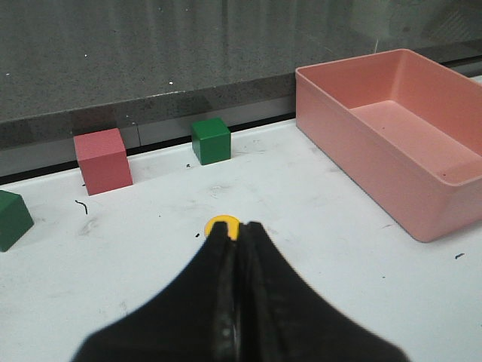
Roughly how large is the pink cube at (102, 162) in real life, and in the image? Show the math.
Actual size ≈ 8.2 cm
Edge pixels: (96, 132), (109, 190)
Size in pixels = √((109 - 96)² + (190 - 132)²) = 59 px
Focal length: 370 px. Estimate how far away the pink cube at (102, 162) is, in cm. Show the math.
Depth = focal length · actual size / size in pixels = 370 · 8.2 / 59 = 51.4 cm
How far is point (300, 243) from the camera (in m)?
0.44
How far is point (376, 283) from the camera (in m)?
0.40
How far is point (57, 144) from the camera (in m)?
0.53
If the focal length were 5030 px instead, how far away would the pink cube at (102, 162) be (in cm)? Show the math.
Depth = focal length · actual size / size in pixels = 5030 · 8.2 / 59 = 699.1 cm
